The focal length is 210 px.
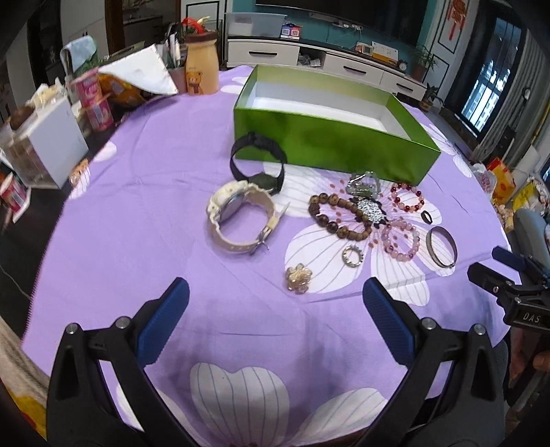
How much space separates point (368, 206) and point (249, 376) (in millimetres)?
219

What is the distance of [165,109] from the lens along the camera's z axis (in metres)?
0.325

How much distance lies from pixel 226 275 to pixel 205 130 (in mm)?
224

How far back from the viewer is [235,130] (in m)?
0.220

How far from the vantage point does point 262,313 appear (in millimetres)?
158

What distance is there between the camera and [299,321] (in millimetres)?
157

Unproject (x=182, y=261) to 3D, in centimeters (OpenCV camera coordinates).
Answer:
(-8.3, 3.9, 17.5)

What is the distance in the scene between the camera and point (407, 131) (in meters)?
0.291

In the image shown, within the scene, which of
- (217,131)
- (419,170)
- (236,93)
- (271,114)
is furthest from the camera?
(236,93)

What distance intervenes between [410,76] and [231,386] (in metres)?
2.707

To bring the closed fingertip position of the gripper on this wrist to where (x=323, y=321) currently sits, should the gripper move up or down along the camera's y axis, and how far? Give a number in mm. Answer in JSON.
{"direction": "down", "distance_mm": 51}

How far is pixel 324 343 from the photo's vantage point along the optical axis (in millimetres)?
147

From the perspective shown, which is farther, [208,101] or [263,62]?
[263,62]

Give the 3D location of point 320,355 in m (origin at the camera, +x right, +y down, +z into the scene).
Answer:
(0.037, 0.111, 0.141)

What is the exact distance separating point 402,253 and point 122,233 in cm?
30.6

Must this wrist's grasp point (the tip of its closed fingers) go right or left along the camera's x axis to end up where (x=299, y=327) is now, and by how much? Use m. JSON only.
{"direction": "right", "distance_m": 0.020}

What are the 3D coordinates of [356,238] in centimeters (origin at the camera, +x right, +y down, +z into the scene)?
(8.4, 2.1, 20.5)

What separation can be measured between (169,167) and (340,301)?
9.63 inches

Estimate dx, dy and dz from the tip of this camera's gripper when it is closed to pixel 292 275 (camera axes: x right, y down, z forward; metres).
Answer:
(0.014, 0.012, 0.038)

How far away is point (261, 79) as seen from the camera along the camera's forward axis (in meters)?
0.336

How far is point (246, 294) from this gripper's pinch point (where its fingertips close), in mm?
51

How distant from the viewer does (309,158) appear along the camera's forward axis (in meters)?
0.250

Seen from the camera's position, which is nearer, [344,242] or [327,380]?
[327,380]

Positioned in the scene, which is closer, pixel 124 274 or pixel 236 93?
pixel 124 274

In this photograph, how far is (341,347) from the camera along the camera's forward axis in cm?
14.6

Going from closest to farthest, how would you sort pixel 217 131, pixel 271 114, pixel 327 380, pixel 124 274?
pixel 327 380 → pixel 124 274 → pixel 271 114 → pixel 217 131

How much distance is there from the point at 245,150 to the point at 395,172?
0.204 m
